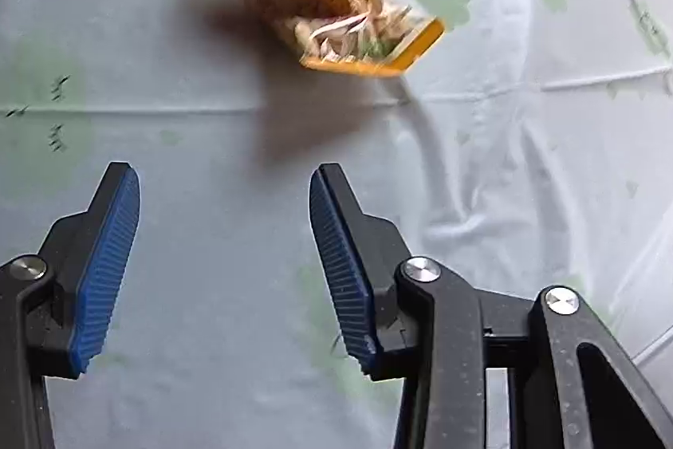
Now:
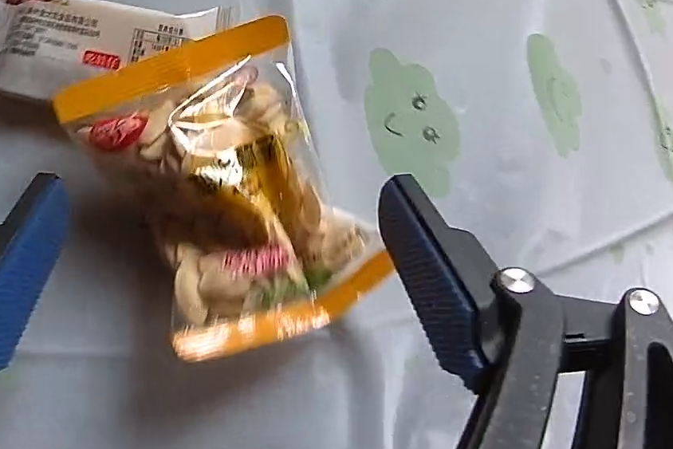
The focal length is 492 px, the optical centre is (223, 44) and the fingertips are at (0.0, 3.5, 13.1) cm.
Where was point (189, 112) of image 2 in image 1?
out of view
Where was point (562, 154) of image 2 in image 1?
[553, 11]
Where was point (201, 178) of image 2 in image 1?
out of view
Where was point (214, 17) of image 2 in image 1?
out of view
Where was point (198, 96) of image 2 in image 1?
out of view
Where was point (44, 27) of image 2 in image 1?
out of view
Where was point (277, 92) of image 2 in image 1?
out of view
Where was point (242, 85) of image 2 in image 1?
out of view
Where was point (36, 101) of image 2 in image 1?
out of view
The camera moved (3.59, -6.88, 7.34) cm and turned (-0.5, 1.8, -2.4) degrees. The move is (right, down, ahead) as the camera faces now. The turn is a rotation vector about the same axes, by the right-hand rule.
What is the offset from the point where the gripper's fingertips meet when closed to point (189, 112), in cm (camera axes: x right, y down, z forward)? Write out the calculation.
Same point in image 1: out of view, so can't triangulate
Depth ≈ 14.1 cm
Right of the camera = (x - centre x) × depth / focal length = (189 - 223) × 14.1 / 492 = -1.0 cm
Down from the camera = (y - centre y) × depth / focal length = (112 - 44) × 14.1 / 492 = 1.9 cm
From the fingertips = (right, down, depth) - fingertips = (-1.0, 1.9, 14.1) - (0.0, 3.5, 13.1) = (-1.0, -1.6, 1.0) cm
Would the fingertips close on that exact spot? maybe
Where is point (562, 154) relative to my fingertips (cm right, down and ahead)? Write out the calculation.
Same point in image 1: (553, 11)
Lens distortion: too large to triangulate
Depth ≈ 19.6 cm
Right of the camera ≈ 16.7 cm
Down from the camera ≈ 5.4 cm
From the fingertips = (right, down, depth) - fingertips = (16.7, 5.4, 19.6) - (0.0, 3.5, 13.1) = (16.7, 1.9, 6.5) cm
Would the fingertips close on that exact spot? no
